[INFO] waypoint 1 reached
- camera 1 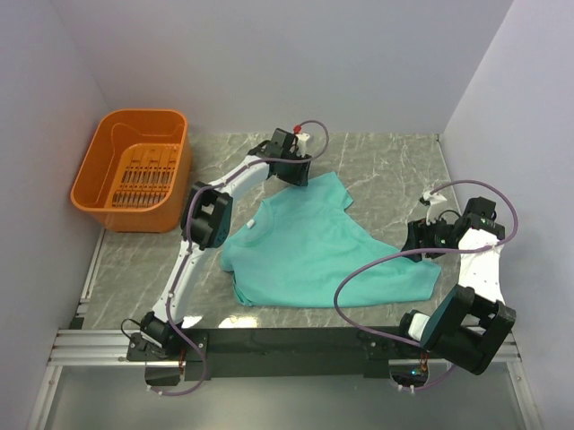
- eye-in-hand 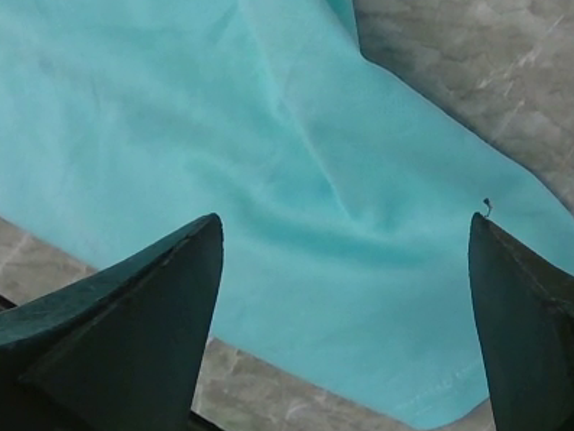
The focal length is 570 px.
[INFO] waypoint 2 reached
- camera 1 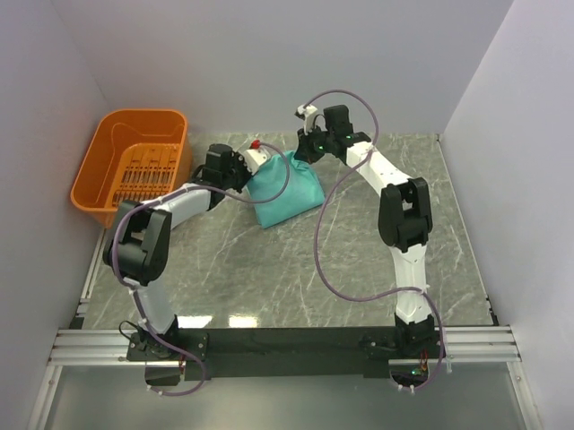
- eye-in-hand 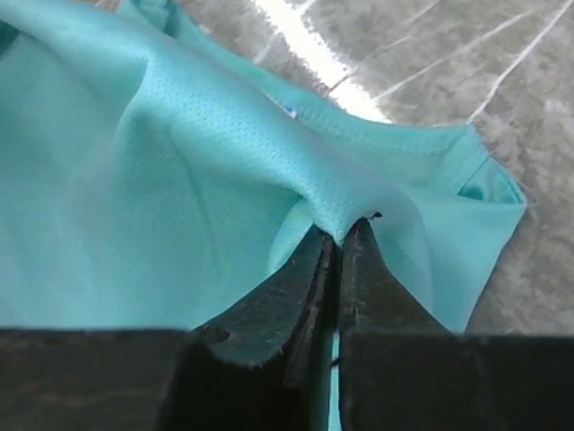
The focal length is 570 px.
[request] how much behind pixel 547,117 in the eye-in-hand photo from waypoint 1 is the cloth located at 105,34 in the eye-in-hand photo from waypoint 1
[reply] 5.8 centimeters
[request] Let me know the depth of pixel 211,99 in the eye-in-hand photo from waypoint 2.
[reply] 14.7 centimeters
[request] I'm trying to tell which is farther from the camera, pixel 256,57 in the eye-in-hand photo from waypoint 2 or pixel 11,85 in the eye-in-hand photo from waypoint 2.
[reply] pixel 256,57 in the eye-in-hand photo from waypoint 2
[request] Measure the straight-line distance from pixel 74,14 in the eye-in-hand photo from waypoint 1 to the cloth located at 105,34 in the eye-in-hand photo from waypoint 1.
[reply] 1.8 centimeters
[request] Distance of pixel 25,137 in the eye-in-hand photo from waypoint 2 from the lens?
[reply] 20.6 centimeters
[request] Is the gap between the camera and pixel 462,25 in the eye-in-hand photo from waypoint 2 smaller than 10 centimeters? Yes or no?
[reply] no
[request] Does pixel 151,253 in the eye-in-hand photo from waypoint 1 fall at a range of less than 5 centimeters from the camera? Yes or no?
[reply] no
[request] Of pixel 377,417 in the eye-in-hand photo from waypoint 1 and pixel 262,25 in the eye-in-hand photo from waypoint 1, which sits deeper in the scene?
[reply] pixel 377,417 in the eye-in-hand photo from waypoint 1
